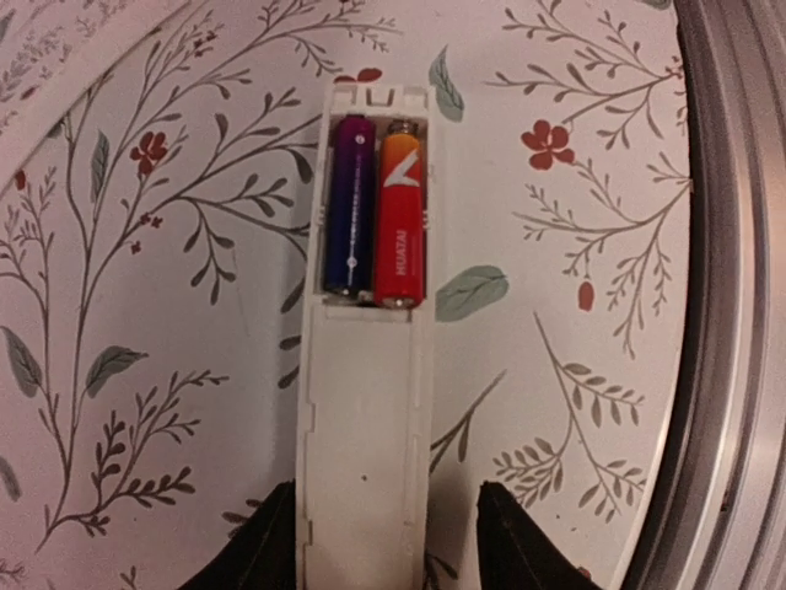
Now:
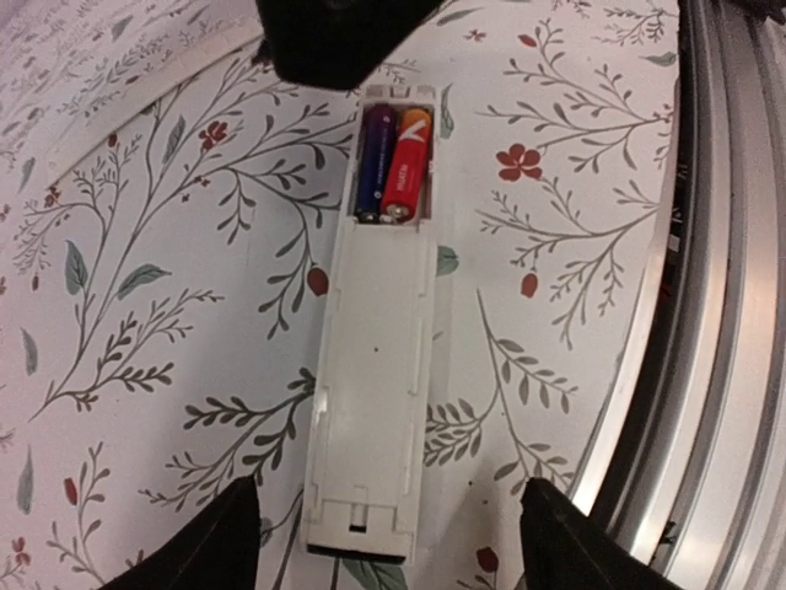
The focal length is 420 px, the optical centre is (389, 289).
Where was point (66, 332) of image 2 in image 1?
[40, 445]
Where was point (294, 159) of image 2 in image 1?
[268, 172]
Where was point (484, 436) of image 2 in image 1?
[565, 469]
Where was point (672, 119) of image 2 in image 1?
[683, 74]
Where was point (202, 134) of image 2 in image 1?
[134, 154]
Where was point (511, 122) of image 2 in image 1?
[527, 92]
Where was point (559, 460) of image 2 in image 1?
[634, 471]
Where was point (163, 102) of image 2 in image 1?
[73, 117]
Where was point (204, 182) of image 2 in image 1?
[155, 221]
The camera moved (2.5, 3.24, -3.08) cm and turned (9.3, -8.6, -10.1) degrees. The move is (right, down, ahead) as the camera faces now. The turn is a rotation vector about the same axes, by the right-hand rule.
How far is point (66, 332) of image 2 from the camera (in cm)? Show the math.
Same point in image 1: (40, 445)
Lens distortion: too large to triangulate
Depth by eye ≈ 14.3 cm
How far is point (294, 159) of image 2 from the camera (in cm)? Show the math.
Same point in image 1: (268, 172)
Lens distortion: small
Corrected for the turn = (268, 172) rotated by (-9.3, 8.6, 10.1) degrees = (352, 232)
Disparity in y = 232 - 159 = 73 px
Pixels from centre = 232 - 289 = -57 px
Depth = (focal length · move down - pixels from centre · move ahead) / disparity = (420 · 3.24 - (-57) · (-3.08)) / 73 = (1360.8 - 175.56) / 73 = 1185.24 / 73 = 16.2 cm
